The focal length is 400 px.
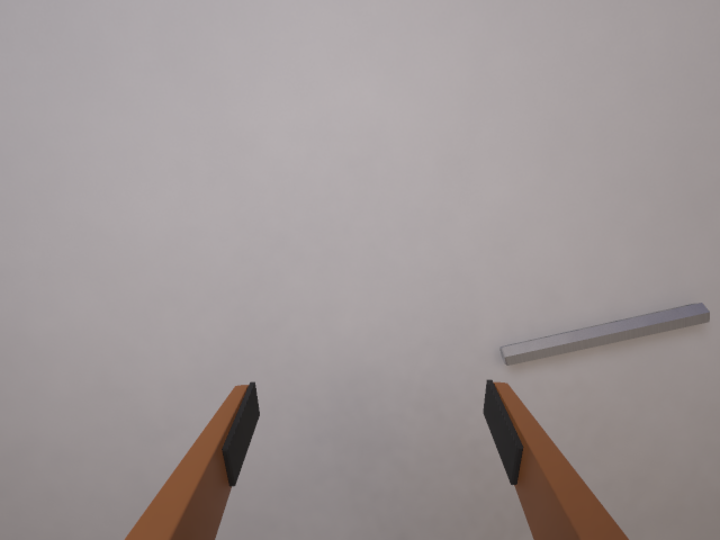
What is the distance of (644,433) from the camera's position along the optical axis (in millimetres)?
174

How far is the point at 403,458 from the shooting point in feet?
0.604

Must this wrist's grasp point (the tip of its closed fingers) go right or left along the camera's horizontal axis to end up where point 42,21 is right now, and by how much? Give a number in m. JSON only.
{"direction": "left", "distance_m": 0.101}

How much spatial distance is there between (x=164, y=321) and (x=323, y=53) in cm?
11.8

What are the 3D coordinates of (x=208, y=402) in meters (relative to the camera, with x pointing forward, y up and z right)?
(0.176, -0.059, -0.067)

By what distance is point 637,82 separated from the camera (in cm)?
12.4

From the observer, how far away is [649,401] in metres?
0.167

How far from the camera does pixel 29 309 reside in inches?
6.38

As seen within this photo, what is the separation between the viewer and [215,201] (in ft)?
0.468

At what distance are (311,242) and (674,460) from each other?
189 mm

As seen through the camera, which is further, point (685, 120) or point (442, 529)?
point (442, 529)

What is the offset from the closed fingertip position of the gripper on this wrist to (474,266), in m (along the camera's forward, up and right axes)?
(0.068, 0.027, 0.041)

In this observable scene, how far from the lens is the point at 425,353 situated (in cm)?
16.3

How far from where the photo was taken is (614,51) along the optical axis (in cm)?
12.1

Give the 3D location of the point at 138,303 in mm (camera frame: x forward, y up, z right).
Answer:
(159, -13, -89)

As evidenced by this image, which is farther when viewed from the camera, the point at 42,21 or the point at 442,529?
the point at 442,529

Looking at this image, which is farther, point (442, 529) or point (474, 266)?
point (442, 529)

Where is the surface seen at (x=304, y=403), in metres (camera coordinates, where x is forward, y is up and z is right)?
(0.174, -0.059, -0.025)

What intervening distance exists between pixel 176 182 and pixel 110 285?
0.052 m

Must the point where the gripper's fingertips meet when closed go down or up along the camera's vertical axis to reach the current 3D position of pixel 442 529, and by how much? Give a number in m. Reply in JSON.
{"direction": "down", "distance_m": 0.105}

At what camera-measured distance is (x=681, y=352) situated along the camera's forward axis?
0.520 feet

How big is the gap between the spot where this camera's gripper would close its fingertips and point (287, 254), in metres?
0.081

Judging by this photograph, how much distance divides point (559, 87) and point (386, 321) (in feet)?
0.327

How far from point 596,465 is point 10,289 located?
26.2cm

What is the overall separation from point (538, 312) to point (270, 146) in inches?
4.61
